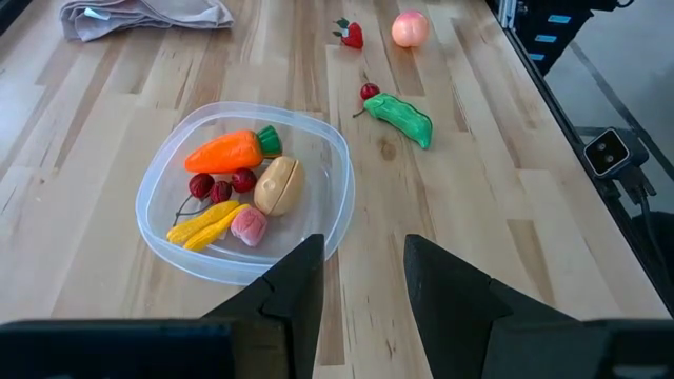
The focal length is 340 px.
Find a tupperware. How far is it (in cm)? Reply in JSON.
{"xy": [339, 167], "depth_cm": 37.2}
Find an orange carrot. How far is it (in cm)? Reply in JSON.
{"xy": [228, 151], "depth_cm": 31.8}
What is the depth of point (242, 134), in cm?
32.6
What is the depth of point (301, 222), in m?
0.326
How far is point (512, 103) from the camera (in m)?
0.486
